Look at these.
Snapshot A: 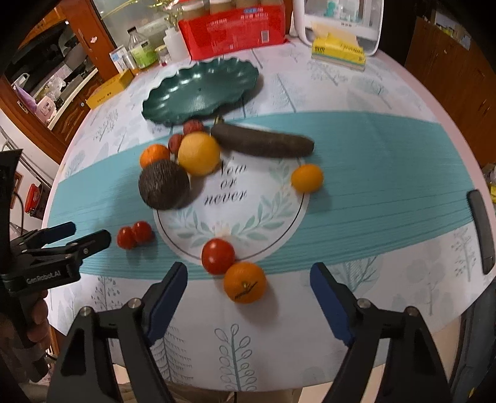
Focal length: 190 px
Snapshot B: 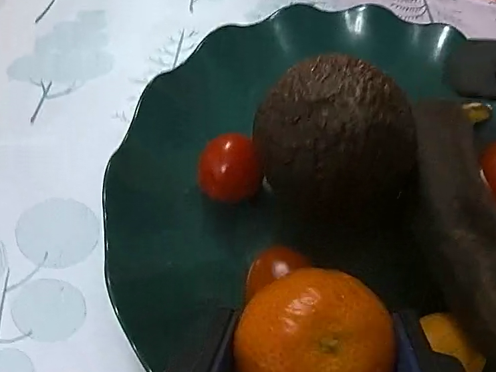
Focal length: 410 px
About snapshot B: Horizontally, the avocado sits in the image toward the right.
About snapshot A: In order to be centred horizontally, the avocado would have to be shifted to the right.
